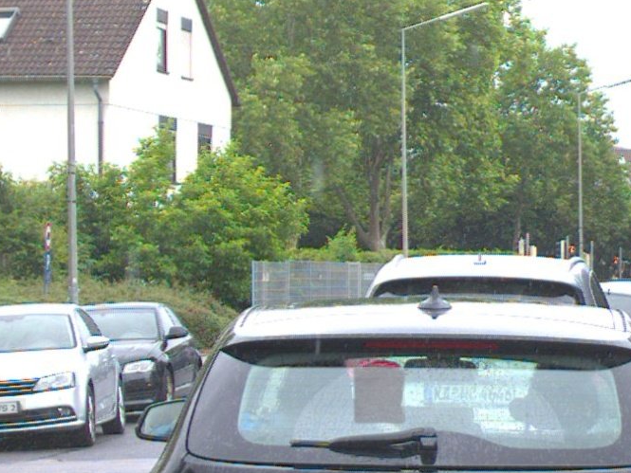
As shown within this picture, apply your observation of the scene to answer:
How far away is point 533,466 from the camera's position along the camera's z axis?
28.3 feet

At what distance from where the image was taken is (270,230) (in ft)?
242

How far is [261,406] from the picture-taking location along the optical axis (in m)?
8.15

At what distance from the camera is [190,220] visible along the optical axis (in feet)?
238

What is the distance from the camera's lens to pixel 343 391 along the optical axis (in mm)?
9763

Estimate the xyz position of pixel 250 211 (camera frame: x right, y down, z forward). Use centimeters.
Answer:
(-146, -55, 7297)

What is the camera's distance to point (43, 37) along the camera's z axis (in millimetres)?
79856

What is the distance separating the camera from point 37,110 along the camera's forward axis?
258 feet

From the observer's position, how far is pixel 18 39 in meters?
79.7

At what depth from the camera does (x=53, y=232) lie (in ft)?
230
